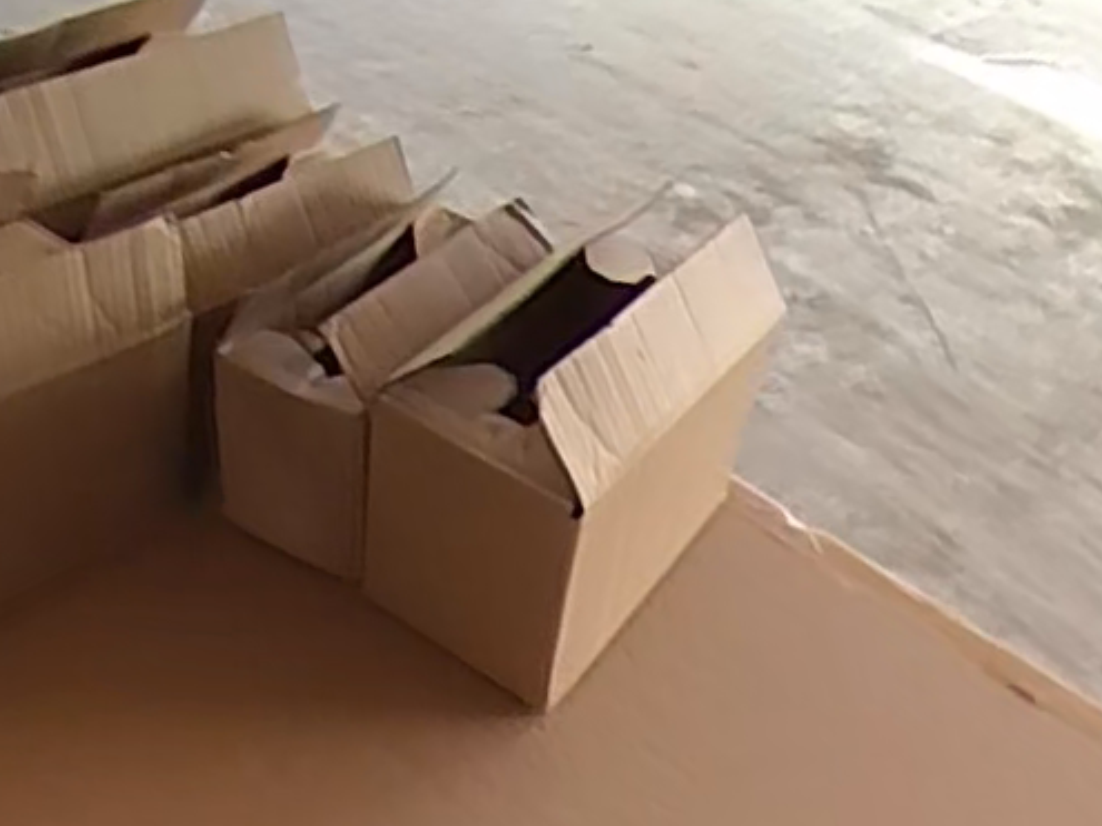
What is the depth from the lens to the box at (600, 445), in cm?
79.7
